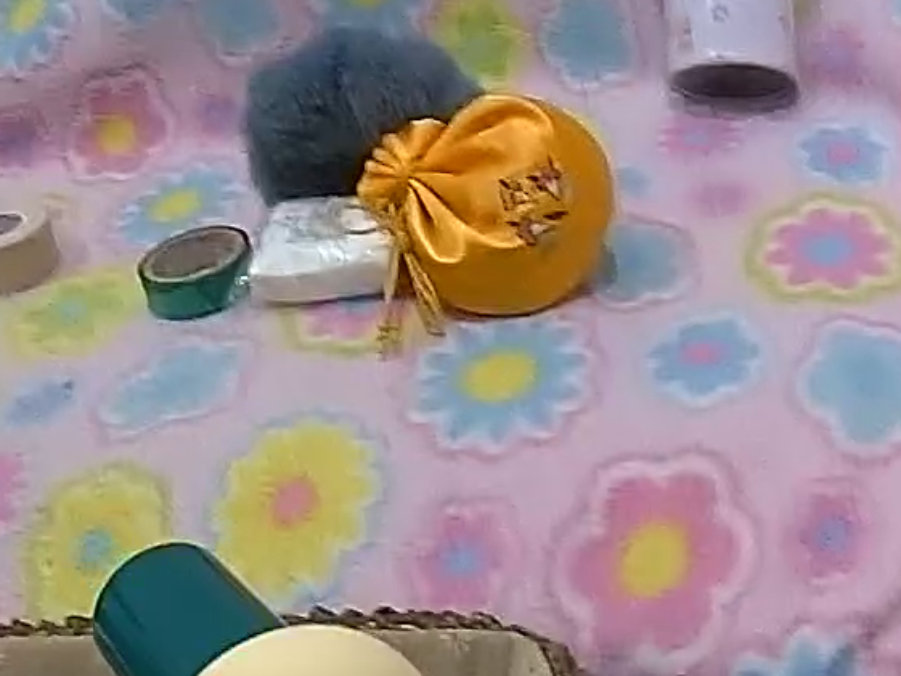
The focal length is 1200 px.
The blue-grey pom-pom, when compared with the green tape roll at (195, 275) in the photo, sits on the right.
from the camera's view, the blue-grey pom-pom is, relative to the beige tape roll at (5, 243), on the right.
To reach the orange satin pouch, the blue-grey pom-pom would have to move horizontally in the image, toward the right.
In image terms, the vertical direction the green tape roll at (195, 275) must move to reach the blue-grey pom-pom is up.
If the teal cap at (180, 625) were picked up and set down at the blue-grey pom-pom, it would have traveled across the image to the right.
